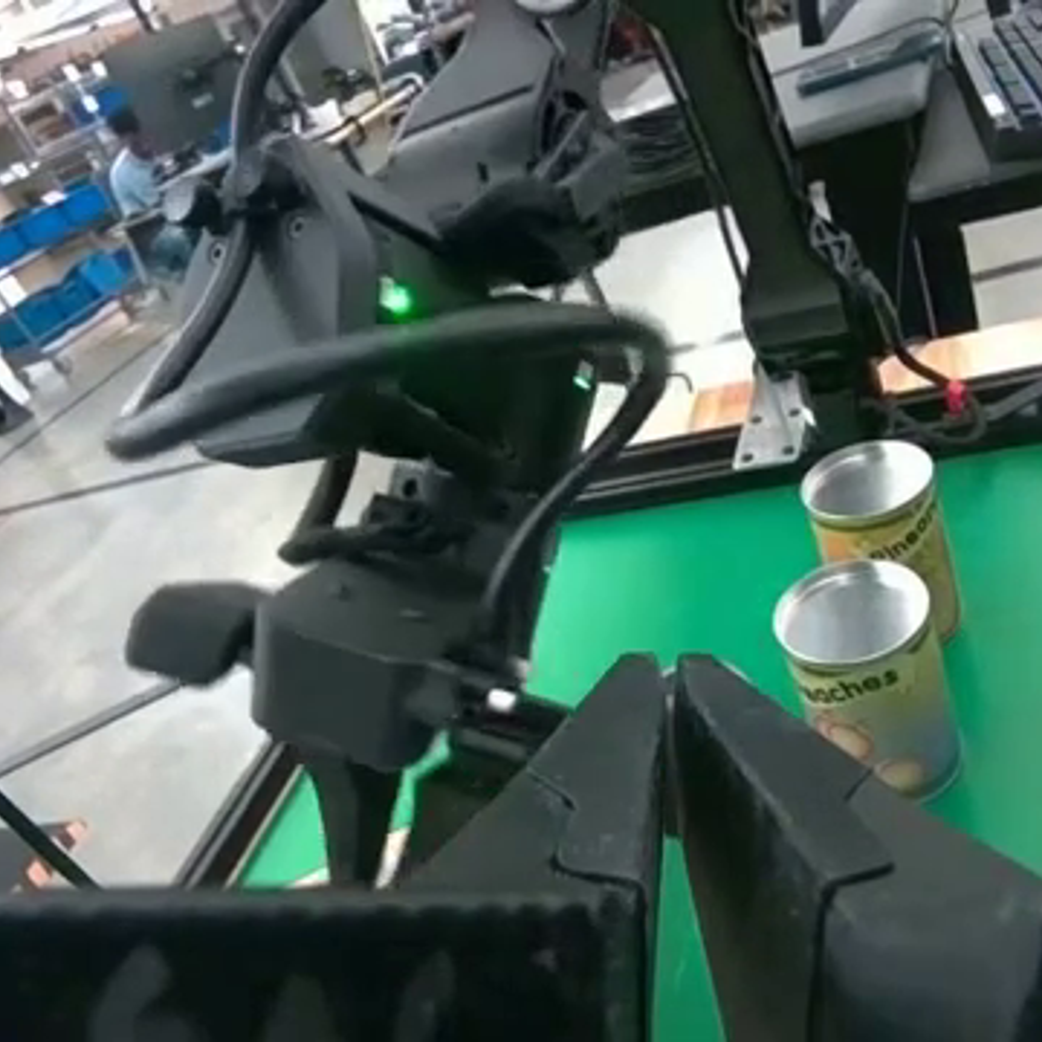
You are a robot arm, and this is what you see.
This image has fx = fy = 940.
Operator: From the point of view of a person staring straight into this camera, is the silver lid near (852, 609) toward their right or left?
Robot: Left
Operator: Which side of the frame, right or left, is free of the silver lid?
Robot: Left
